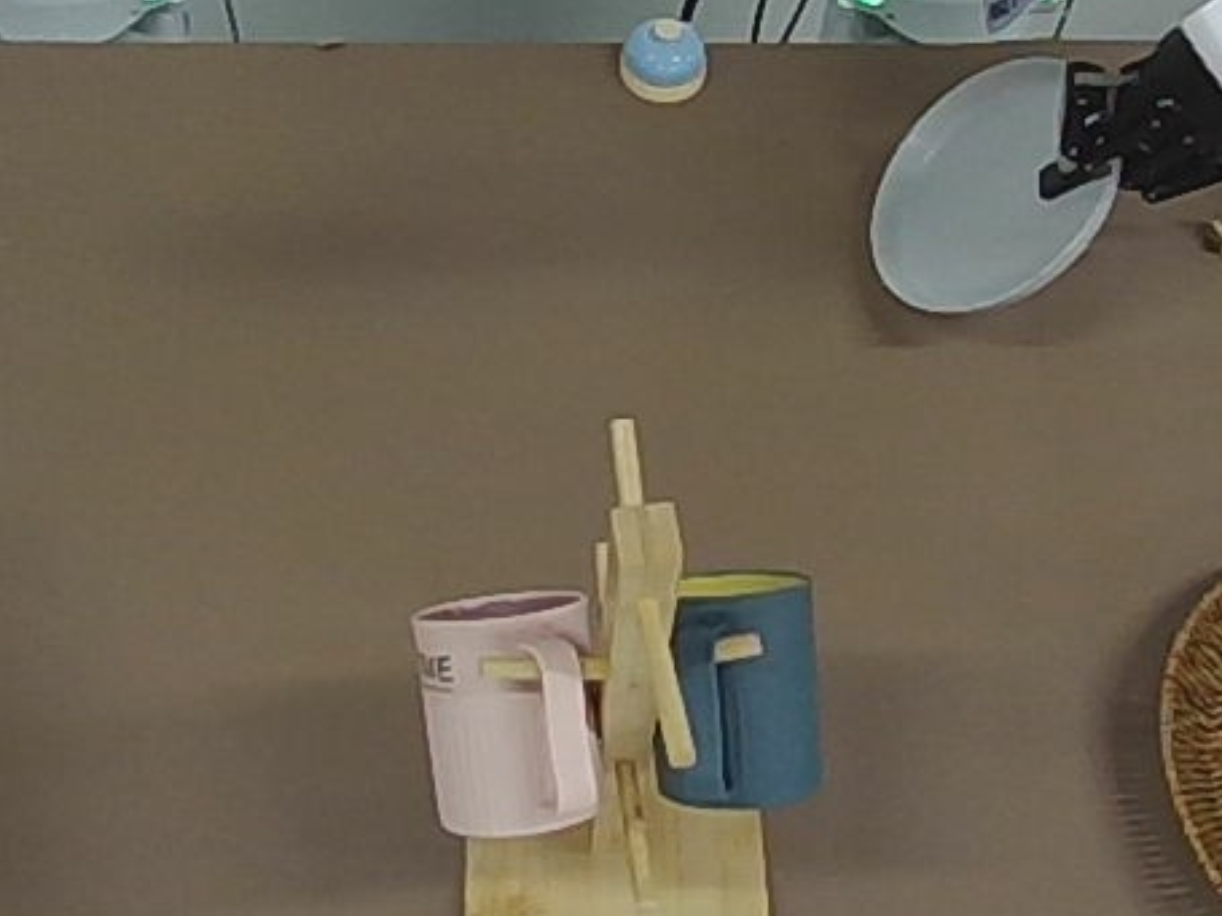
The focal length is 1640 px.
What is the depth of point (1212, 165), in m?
1.003
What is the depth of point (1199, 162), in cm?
100.7
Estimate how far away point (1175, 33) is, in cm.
93.9
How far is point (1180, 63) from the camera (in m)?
0.928
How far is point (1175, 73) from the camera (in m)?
0.931
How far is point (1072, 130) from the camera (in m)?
0.988
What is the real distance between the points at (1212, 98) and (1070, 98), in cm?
8.0
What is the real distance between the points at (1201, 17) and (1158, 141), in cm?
14.2
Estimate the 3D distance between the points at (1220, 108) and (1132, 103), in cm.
5.5
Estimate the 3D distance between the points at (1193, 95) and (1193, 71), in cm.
1.4
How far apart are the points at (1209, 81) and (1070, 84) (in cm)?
8.2
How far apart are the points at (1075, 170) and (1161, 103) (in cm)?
8.1
